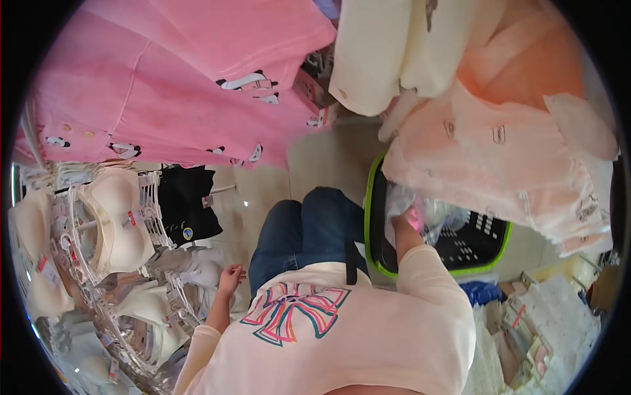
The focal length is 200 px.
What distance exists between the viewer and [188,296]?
736 millimetres

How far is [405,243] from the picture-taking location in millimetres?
443

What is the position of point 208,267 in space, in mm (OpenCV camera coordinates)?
(-458, 257, 726)

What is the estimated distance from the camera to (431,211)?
0.684m

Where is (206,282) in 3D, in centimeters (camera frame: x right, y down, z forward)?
(-46.5, 32.1, 70.6)

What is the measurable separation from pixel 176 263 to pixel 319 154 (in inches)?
33.50

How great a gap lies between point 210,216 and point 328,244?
553 mm

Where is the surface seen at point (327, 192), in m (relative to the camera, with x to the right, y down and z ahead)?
(0.030, -0.041, 0.639)

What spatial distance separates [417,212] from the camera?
65.7 centimetres

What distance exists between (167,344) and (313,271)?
629 millimetres

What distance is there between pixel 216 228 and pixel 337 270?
60.0 cm

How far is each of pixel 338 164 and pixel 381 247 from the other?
1.675 feet

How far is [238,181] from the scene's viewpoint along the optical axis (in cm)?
110.9

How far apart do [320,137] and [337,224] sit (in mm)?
492

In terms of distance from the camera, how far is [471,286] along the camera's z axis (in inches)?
31.29

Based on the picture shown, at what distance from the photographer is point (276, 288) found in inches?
12.85

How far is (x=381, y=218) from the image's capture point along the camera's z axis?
519 millimetres

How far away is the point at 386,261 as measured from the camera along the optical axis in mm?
553
